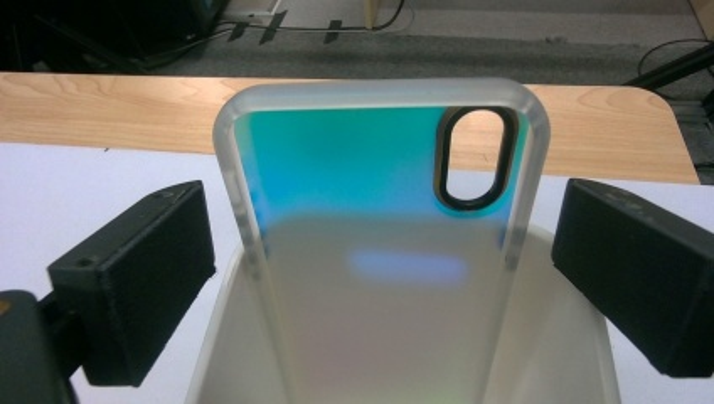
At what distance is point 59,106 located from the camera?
33.3cm

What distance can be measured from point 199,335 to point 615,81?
139.1 centimetres

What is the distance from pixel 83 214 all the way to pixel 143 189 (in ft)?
0.135

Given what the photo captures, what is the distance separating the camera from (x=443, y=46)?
4.293ft

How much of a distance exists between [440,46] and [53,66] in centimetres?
133.0

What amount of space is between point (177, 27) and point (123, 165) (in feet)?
4.380

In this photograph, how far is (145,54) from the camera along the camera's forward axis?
1.377m

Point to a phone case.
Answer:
[379, 253]

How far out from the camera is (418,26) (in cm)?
138.3

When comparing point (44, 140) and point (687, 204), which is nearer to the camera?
point (687, 204)

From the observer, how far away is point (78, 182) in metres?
0.255

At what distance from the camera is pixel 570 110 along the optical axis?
0.274 metres

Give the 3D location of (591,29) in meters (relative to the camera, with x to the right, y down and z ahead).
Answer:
(0.829, -0.607, 1.278)

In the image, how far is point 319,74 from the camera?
1.301m

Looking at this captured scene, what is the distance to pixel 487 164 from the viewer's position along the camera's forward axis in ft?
0.852

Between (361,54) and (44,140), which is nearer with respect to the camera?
(44,140)

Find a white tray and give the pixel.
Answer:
(561,337)

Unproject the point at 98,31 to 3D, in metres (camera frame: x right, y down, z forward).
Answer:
(-0.866, -0.573, 1.219)

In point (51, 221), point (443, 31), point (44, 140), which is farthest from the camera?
point (443, 31)
